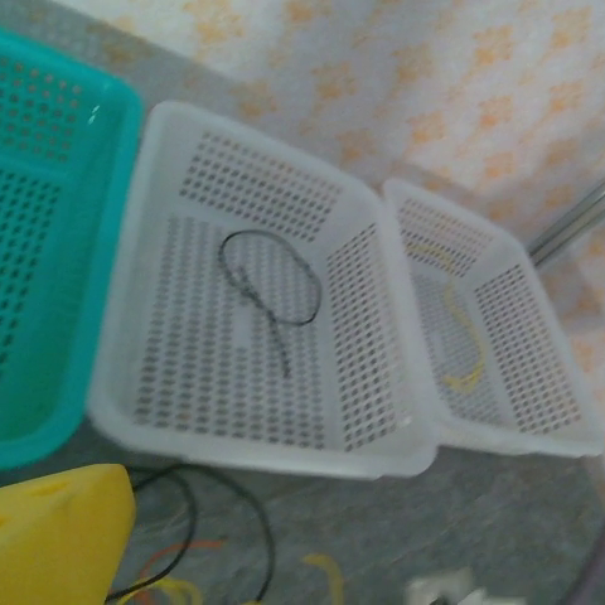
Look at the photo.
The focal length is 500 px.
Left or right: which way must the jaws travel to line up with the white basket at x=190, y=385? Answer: left
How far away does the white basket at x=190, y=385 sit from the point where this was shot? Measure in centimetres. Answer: 42.1 cm
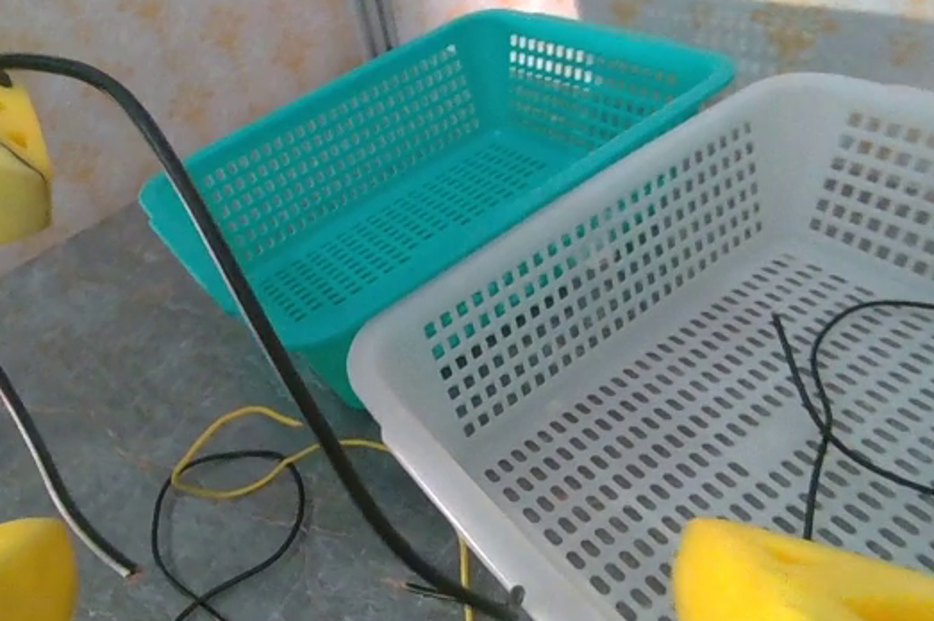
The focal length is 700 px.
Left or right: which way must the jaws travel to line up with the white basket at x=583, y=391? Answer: right
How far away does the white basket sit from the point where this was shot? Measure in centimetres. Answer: 40.7 cm
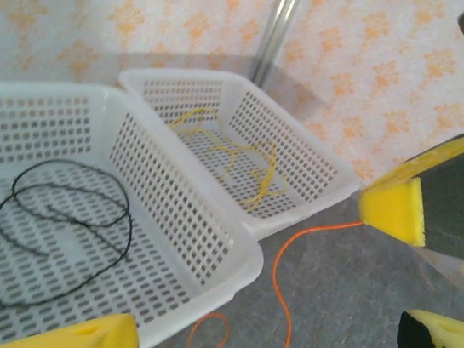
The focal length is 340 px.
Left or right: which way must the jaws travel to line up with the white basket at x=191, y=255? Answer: left
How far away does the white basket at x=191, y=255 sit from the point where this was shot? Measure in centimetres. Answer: 40.2 cm
